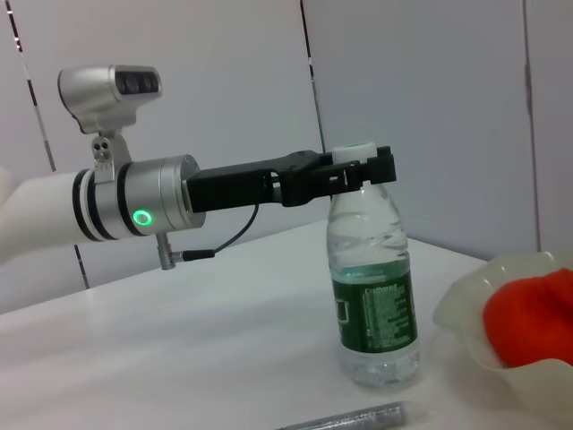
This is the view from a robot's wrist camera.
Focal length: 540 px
Prompt: How far away from the viewer does the spot at (363,124) sit?
Response: 774 mm

Prompt: How far off is the spot at (434,375) from whoever took this picture?
Response: 403 mm

Prompt: Given the spot at (362,48) and the spot at (305,322), return the one farther from the camera.
Response: The spot at (362,48)

Prompt: Can you tell how far the spot at (207,411) is from the camera?
Response: 407 mm

Prompt: what is distance of the spot at (438,350) to the camera
Response: 436 mm

Prompt: In this picture, how far from the camera is the spot at (71,359)?
Response: 532 mm

Prompt: What's the 3D distance the spot at (362,48) to the spot at (363,124)?
Response: 102 mm

